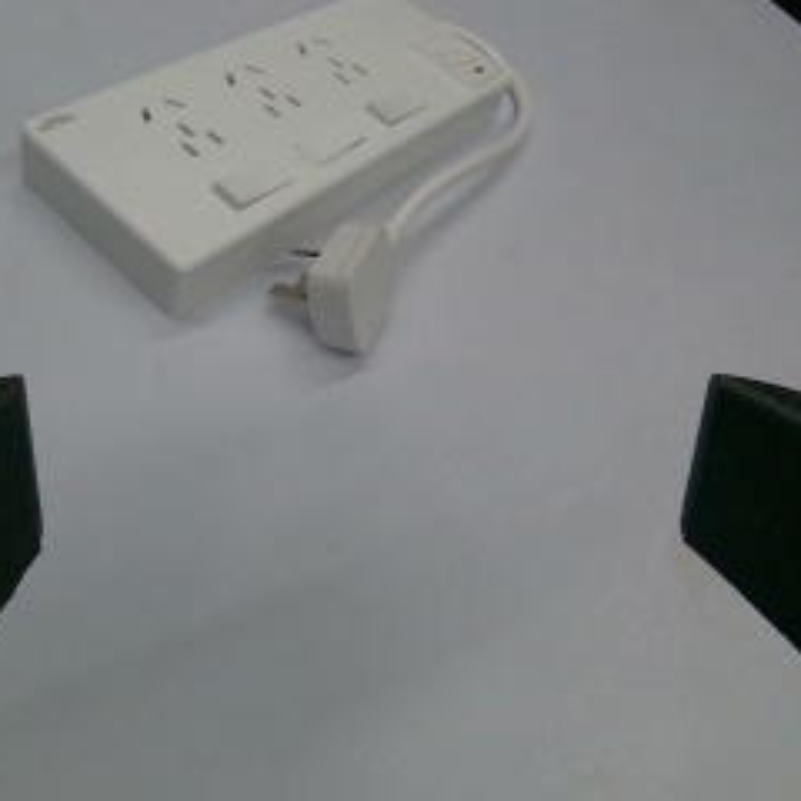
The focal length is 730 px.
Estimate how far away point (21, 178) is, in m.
0.270
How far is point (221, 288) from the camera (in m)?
0.259
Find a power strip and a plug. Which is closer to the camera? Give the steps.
Power strip: at (228, 151), depth ≈ 26.7 cm
Plug: at (345, 288), depth ≈ 23.3 cm
Compare the depths: 23.3 < 26.7
Closer: plug
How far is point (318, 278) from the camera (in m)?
0.234
